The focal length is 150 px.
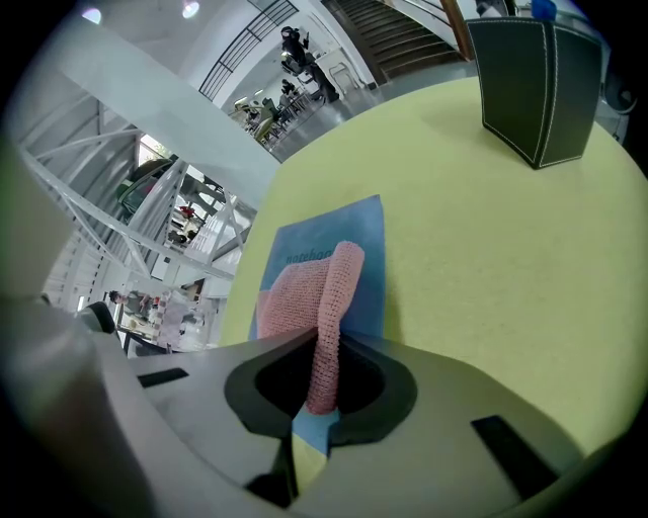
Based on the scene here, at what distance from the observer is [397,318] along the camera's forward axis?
9.5cm

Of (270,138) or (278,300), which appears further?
(270,138)

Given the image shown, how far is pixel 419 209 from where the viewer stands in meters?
0.116

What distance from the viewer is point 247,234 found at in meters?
1.410

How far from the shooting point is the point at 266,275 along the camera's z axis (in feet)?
0.603

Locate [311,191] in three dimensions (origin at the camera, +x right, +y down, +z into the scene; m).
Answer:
(-0.023, -0.096, 0.226)

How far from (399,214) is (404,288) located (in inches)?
2.56

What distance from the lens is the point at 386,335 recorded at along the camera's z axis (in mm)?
95

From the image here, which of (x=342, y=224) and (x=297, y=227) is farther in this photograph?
(x=297, y=227)

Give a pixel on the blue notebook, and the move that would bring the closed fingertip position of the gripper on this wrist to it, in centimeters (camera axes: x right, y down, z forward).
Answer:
(365, 242), offset (3.8, -6.3, 1.4)

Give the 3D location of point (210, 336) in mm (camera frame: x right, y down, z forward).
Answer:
(-1679, 1191, 1754)

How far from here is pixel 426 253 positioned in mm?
101

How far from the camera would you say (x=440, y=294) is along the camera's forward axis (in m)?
0.085

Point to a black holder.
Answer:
(535, 86)

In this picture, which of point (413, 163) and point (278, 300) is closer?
point (278, 300)

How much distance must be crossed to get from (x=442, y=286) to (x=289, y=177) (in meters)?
0.330

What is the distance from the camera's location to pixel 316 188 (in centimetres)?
22.2

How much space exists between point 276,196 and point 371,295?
283 millimetres

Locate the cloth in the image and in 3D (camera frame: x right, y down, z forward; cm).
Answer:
(330, 304), at (0.3, 3.1, 9.3)

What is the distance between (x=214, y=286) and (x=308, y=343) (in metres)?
2.306
